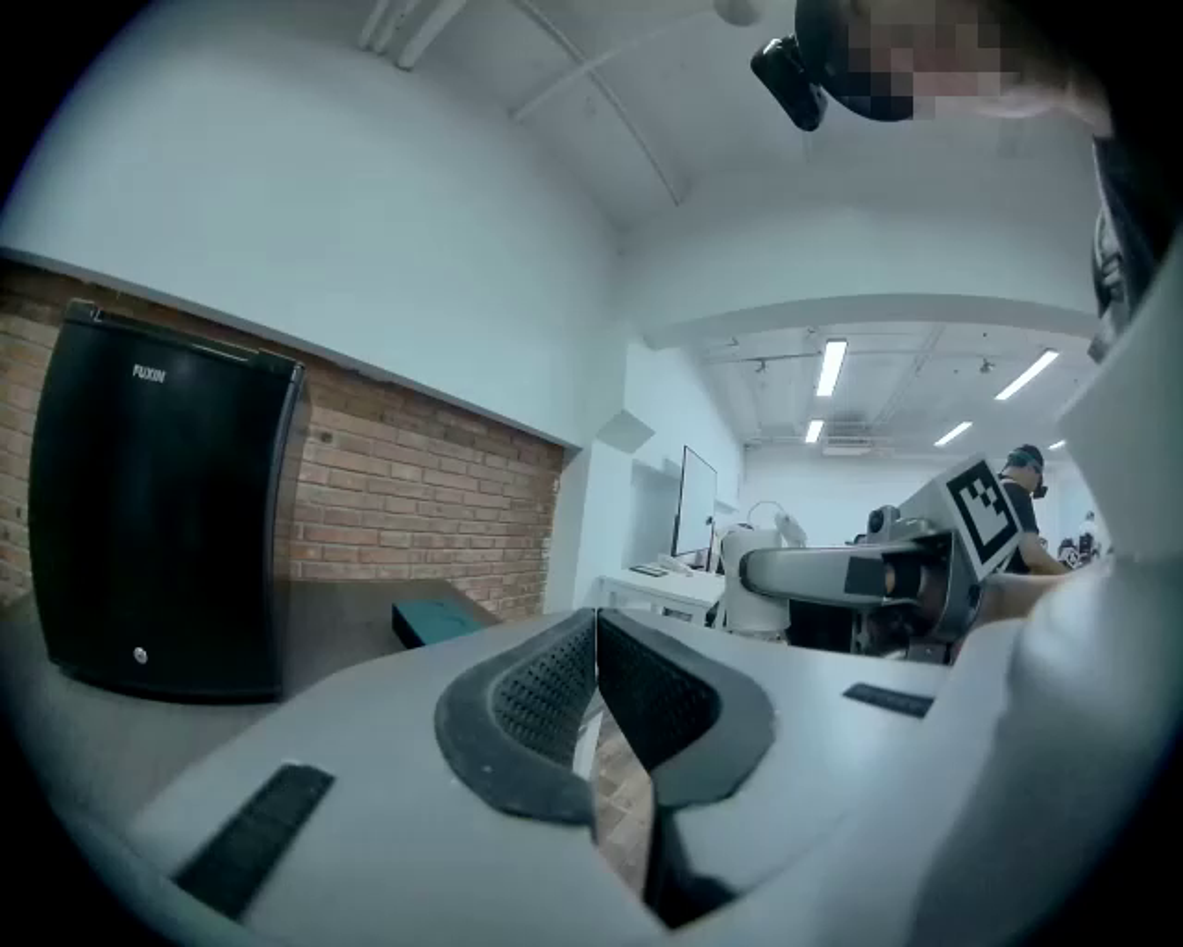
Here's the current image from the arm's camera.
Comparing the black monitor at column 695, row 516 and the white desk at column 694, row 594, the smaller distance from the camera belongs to the white desk.
